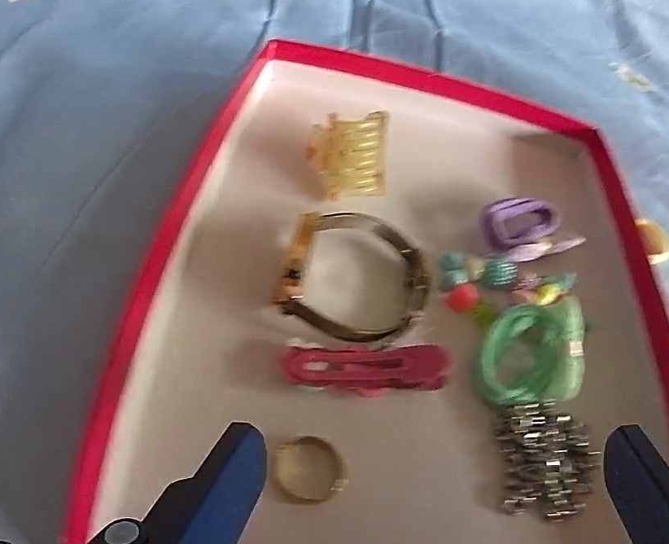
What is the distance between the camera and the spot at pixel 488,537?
~0.146 m
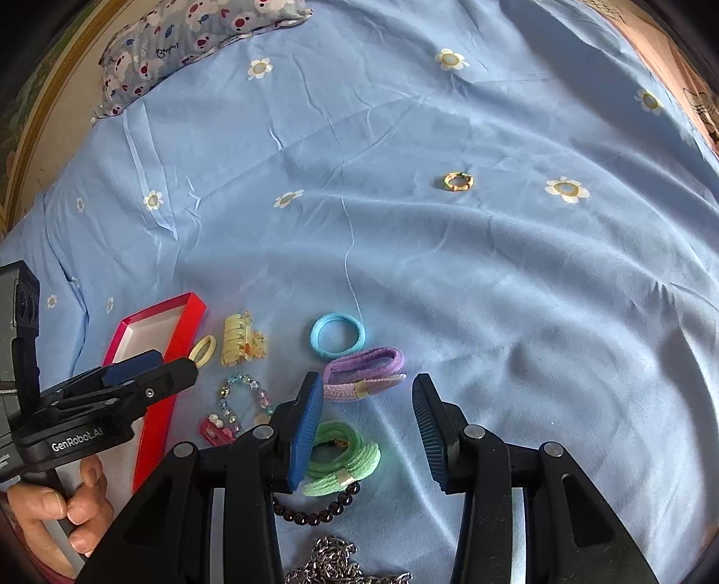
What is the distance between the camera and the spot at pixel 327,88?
~0.333 m
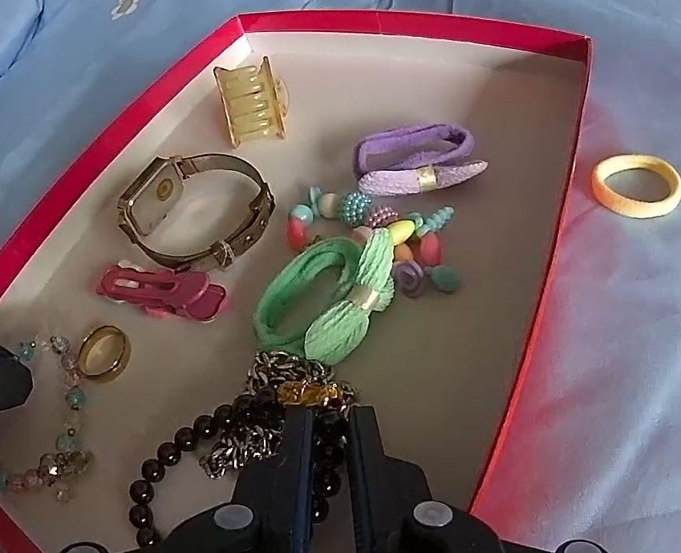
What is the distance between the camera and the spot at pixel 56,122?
~0.349 m
